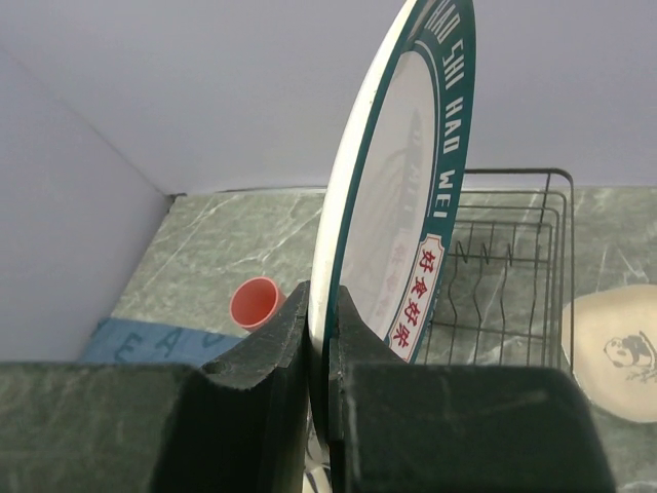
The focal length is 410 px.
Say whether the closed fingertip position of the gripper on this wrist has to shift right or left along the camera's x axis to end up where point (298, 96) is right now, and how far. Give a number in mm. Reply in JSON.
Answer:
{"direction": "left", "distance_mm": 53}

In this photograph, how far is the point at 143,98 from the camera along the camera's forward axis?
71.8 cm

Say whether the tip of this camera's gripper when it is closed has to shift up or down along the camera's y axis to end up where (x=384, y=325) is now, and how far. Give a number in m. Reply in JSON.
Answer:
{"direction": "down", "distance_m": 0.024}

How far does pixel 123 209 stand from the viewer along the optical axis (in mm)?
894

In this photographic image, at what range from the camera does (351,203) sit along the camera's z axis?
0.332ft

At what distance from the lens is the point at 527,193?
0.634 meters

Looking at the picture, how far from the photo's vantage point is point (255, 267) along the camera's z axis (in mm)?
751

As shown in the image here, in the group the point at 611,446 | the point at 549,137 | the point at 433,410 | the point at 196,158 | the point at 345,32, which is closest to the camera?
the point at 433,410

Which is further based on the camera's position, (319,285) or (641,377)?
(641,377)

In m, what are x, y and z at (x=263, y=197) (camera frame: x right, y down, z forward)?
(-0.154, -0.098, 0.854)

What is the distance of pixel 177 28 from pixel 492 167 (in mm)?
517

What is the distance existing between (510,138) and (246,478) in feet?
2.040

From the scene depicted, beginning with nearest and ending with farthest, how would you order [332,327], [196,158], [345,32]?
[332,327], [345,32], [196,158]

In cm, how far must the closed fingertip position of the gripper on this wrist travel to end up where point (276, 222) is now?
66.0

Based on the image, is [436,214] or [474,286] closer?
[436,214]

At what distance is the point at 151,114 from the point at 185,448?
836 millimetres

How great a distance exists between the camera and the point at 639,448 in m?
0.419

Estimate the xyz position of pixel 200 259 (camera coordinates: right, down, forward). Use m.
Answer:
(-0.275, 0.031, 0.817)

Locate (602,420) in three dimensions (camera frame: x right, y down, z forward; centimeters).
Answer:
(29.5, 19.6, 44.3)

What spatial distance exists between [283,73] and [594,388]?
0.577 m

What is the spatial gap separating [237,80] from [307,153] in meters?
0.176

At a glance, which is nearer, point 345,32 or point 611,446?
point 611,446

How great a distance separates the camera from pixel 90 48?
0.646 m

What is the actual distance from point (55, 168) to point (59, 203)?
6.7cm

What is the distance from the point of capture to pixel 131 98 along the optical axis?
725 millimetres

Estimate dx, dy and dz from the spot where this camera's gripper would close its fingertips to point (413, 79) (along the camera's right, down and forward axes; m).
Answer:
(0.038, -0.088, 0.020)

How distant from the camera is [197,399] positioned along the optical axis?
0.035 metres
